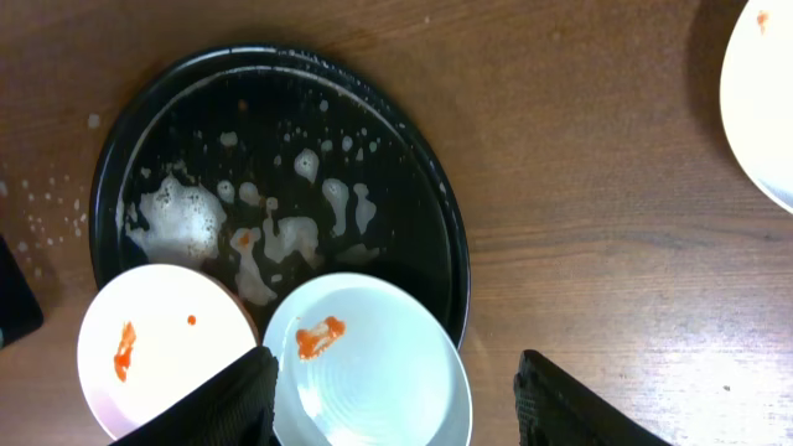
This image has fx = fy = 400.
Estimate the distance between the camera and the white plate at [381, 392]. Reply in plain English.
Answer:
The camera sees the white plate at [381, 392] at a depth of 333 millimeters.
Please report the left/right offset of the white plate at [381, 392] from the gripper. Reply in plain English.
Answer:
Lining my fingers up with the white plate at [381, 392] takes a sideways move of 11 millimeters to the left.
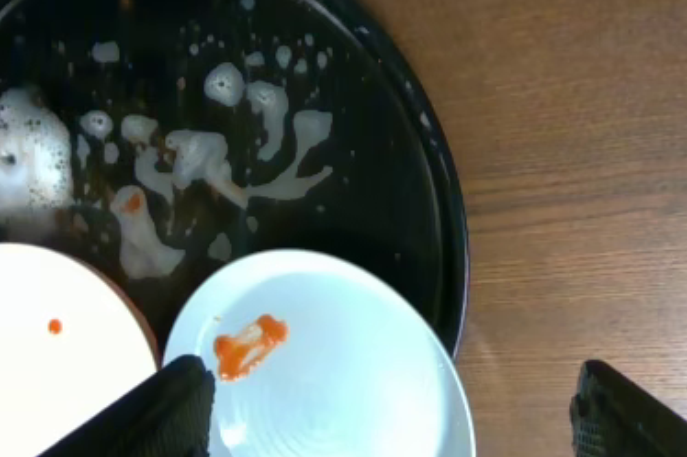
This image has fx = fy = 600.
Estimate the distance between the camera and the white plate at [45, 377]. Reply in plain English.
Answer:
The camera sees the white plate at [45, 377] at a depth of 382 millimeters.
Please report the left/right offset of the white plate at [45, 377] from the gripper. Reply in plain English.
Answer:
Lining my fingers up with the white plate at [45, 377] takes a sideways move of 223 millimeters to the left.
